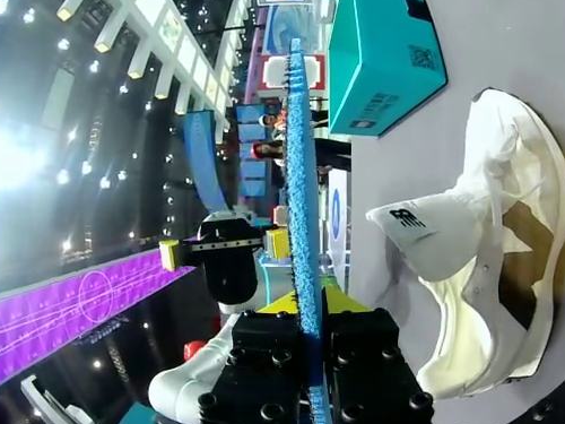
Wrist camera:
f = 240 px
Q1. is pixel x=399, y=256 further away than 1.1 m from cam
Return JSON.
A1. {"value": false}

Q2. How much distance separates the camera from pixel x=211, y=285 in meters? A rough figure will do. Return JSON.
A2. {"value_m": 0.3}

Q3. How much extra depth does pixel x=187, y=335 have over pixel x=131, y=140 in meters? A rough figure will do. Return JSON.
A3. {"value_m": 1.4}

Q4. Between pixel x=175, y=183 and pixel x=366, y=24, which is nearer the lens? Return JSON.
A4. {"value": "pixel x=366, y=24"}

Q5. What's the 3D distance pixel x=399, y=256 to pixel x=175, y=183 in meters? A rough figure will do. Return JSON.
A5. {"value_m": 7.9}

